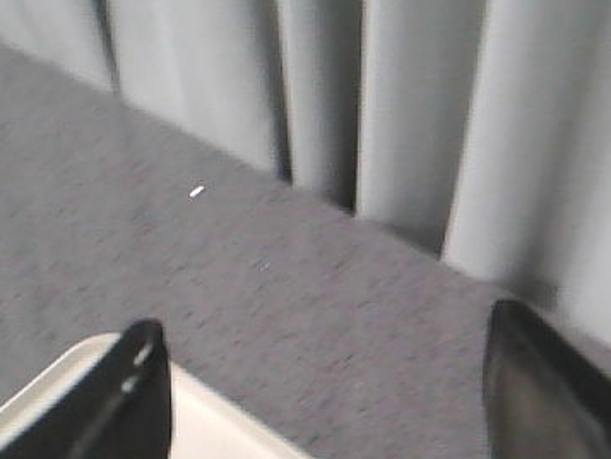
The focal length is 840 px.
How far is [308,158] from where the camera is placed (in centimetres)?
71.1

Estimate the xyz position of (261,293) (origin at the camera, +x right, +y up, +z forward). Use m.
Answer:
(-0.033, -0.048, 0.640)

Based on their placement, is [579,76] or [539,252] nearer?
[579,76]

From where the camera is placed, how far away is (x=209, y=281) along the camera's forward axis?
64.8 centimetres

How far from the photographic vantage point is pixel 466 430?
0.561 metres

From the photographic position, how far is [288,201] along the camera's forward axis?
71.0 cm

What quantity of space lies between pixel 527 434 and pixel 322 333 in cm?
52.1

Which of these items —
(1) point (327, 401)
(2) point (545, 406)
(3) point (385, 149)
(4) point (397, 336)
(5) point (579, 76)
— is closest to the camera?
(2) point (545, 406)

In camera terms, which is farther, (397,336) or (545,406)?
(397,336)

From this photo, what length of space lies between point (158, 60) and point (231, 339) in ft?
0.926

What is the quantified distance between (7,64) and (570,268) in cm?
57.9

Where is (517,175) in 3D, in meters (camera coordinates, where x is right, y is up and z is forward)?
(0.147, 0.037, 0.582)

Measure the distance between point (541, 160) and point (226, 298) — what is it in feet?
0.817

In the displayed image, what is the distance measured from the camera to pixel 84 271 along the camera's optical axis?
25.73 inches

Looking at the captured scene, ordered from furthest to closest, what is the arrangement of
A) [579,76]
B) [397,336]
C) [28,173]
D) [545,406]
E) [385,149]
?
[28,173]
[385,149]
[397,336]
[579,76]
[545,406]

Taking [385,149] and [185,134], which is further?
[185,134]

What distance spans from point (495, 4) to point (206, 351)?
305 mm

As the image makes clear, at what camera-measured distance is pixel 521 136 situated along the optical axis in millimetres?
555

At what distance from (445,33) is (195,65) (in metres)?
0.238

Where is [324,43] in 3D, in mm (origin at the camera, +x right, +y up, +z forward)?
(14, 140, 627)

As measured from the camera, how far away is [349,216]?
69.7 centimetres

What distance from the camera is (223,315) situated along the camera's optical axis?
2.046 feet

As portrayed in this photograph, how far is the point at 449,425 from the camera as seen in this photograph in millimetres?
564
